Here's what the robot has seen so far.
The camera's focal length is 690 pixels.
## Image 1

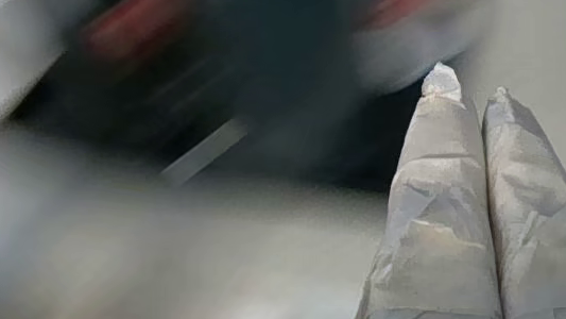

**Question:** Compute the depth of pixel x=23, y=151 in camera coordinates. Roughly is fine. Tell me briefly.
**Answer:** Around 56 cm.

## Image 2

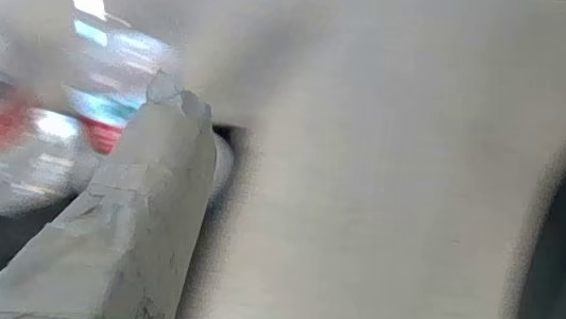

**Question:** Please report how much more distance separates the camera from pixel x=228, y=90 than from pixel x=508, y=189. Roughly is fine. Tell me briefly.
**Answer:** Pixel x=228, y=90 is 12 cm farther back.

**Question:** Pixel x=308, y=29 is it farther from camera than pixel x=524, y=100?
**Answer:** yes

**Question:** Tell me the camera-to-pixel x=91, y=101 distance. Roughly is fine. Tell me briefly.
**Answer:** Looks like 46 cm.

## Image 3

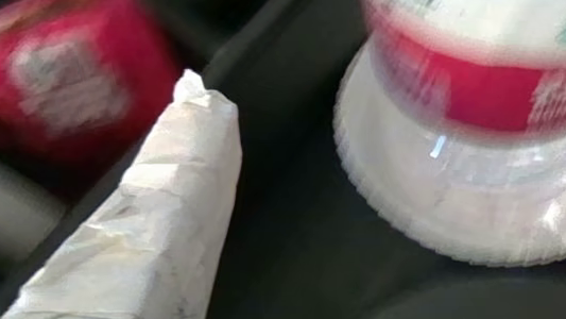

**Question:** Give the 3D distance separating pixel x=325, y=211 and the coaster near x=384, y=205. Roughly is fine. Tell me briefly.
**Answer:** Just about 2 cm.

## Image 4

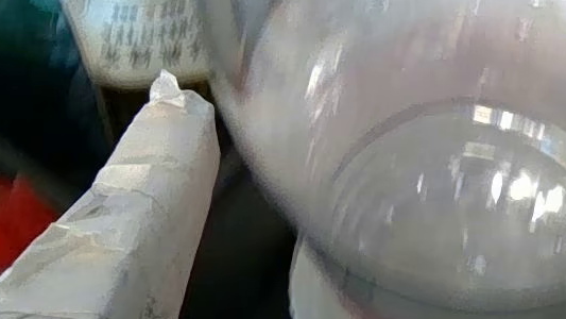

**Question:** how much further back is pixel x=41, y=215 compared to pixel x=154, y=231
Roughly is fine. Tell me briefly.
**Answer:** About 6 cm further away.

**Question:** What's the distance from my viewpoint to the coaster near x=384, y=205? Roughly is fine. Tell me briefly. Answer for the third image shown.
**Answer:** It's roughly 19 cm from the lens.

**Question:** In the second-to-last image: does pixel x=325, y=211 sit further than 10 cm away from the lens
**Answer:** yes

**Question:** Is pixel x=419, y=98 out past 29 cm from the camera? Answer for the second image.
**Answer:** yes

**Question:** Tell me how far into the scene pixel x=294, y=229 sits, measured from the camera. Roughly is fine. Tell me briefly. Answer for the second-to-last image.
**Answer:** It's roughly 20 cm from the lens.

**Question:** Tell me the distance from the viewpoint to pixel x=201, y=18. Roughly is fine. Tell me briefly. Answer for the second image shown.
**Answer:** Roughly 69 cm from the viewpoint.

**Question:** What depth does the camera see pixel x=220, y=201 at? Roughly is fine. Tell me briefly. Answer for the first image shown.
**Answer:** Approximately 51 cm.

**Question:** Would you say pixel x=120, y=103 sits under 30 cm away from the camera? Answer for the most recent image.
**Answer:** yes

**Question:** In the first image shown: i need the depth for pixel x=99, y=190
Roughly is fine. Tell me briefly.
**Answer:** Pixel x=99, y=190 sits about 53 cm away.

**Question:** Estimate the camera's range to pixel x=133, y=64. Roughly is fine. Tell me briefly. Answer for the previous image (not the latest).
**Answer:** It's about 19 cm away.

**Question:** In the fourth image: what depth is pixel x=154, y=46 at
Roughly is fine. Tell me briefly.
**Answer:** The camera is 17 cm from pixel x=154, y=46.

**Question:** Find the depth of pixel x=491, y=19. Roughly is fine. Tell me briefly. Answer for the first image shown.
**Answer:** Roughly 56 cm from the viewpoint.

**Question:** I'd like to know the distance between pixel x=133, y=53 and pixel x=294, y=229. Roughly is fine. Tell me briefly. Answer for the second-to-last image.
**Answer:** Straight line: 7 cm.

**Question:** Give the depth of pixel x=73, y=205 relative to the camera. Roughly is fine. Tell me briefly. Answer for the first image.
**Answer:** Looks like 52 cm.

